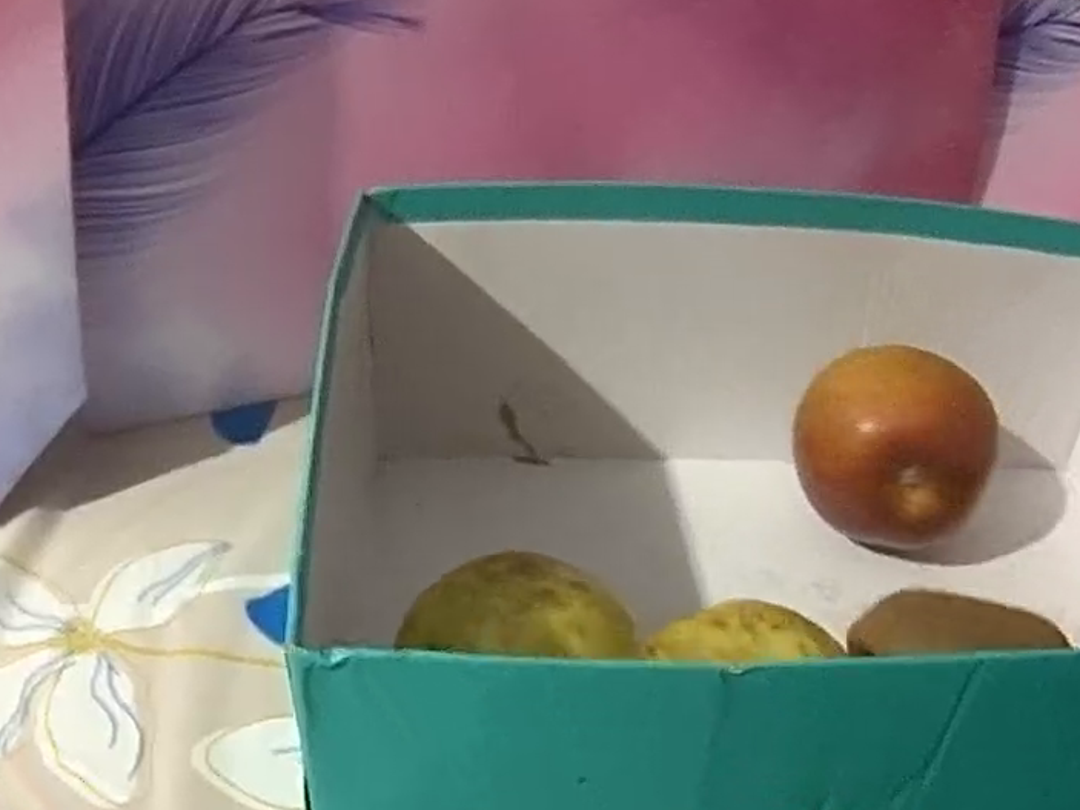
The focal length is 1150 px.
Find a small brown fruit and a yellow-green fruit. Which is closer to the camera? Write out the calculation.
Small brown fruit: pixel (890, 431), depth: about 33.3 cm
Yellow-green fruit: pixel (506, 604), depth: about 28.0 cm
Comparison: 28.0 < 33.3
Answer: yellow-green fruit
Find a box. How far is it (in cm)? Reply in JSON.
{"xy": [549, 368], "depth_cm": 38.7}
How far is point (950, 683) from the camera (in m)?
0.192
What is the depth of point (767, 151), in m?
0.437
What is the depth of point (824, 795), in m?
0.215
